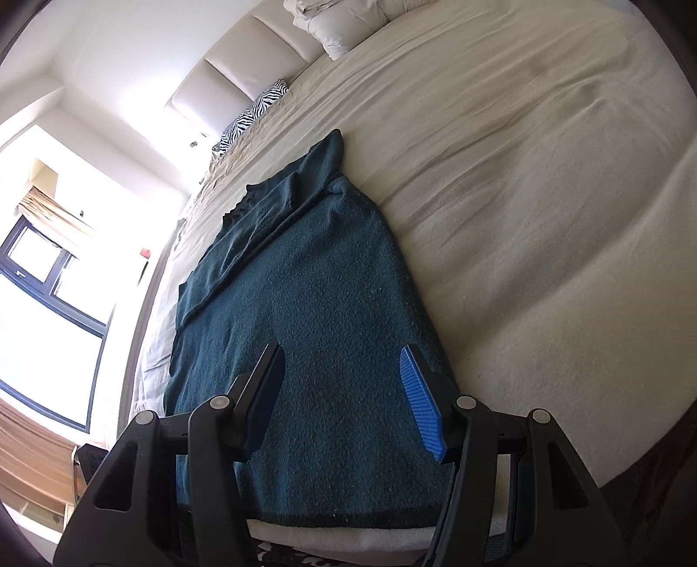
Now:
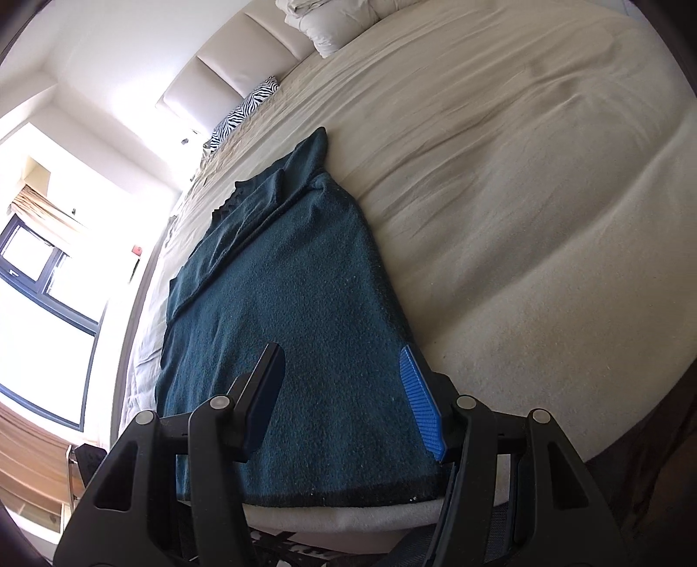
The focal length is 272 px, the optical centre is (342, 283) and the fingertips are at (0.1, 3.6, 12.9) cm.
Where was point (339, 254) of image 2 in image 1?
[361, 263]
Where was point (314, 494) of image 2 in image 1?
[336, 515]
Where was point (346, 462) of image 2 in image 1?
[373, 484]
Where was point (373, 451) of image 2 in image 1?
[403, 474]
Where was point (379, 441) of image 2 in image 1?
[409, 464]
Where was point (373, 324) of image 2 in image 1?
[403, 340]
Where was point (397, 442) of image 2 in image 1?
[429, 465]
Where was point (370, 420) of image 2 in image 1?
[399, 441]
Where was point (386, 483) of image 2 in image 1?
[416, 506]
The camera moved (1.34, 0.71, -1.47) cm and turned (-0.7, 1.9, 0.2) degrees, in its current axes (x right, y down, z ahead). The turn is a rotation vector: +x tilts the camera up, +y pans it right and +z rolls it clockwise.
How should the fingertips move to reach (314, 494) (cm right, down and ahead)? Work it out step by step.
Same point in image 1: (336, 515)
Lens distortion: too large to triangulate
Depth by eye ≈ 16.4 cm
Right of the camera ≈ -2.2 cm
Down from the camera ≈ 16.5 cm
From the fingertips = (right, down, depth) − fingertips = (-2.2, 16.5, 16.4) − (0.1, 3.6, 12.9) = (-2.3, 12.9, 3.5) cm
Would the fingertips close on that exact spot? no
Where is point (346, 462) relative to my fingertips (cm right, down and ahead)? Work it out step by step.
Same point in image 1: (373, 484)
Lens distortion: too large to triangulate
Depth by eye ≈ 16.2 cm
Right of the camera ≈ 0.3 cm
Down from the camera ≈ 12.7 cm
From the fingertips = (right, down, depth) − fingertips = (0.3, 12.7, 16.2) − (0.1, 3.6, 12.9) = (0.2, 9.1, 3.3) cm
Would the fingertips close on that exact spot? no
